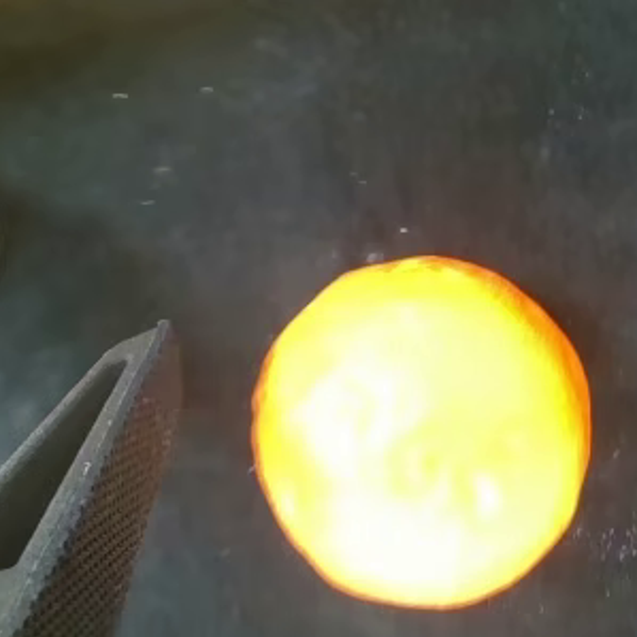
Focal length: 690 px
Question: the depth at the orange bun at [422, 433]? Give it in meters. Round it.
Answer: 0.12 m, roughly.

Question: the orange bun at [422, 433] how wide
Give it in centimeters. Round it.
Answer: Around 6 cm, I'd say.

